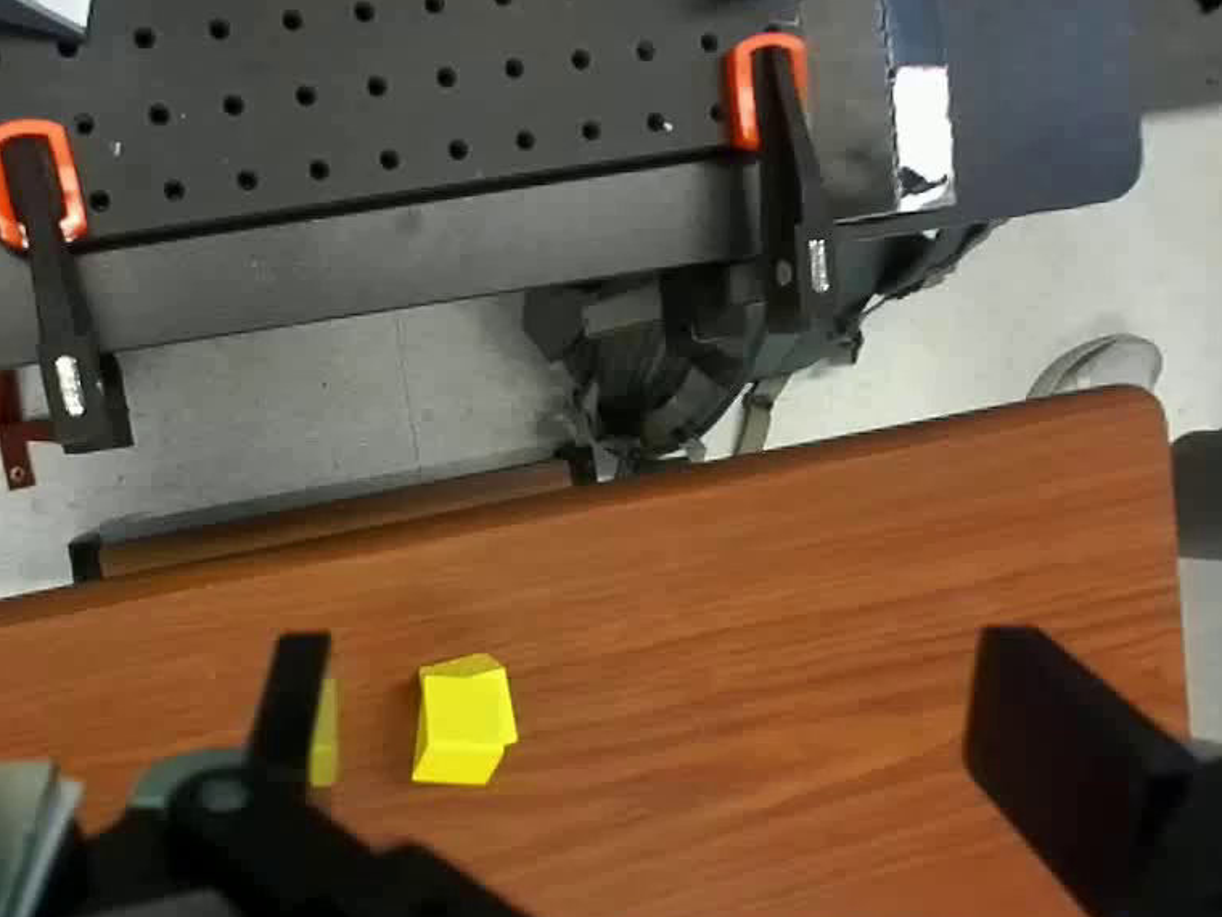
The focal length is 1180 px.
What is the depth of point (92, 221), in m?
0.41
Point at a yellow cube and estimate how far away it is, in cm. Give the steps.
Position in the image: (463, 716)
Endpoints: (463, 784), (469, 656)
Span in pixels = √((469 − 463)² + (784 − 656)²) = 128 px
True span ≈ 5.0 cm
Depth = focal length × true span ÷ span in pixels = 1180 × 5.0 ÷ 128 = 46.1 cm
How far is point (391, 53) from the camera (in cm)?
42.2
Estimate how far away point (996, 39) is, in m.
0.47
